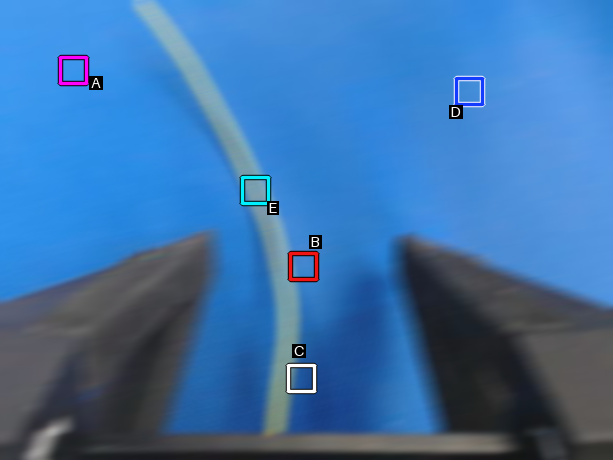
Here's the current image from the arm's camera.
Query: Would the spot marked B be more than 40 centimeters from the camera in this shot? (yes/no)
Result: No.
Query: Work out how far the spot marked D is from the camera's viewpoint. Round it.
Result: 20 centimeters.
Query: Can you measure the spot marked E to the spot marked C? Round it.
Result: 5 centimeters.
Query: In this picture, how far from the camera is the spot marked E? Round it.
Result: 17 centimeters.
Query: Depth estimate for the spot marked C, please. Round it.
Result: 16 centimeters.
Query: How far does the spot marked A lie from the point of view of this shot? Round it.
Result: 18 centimeters.
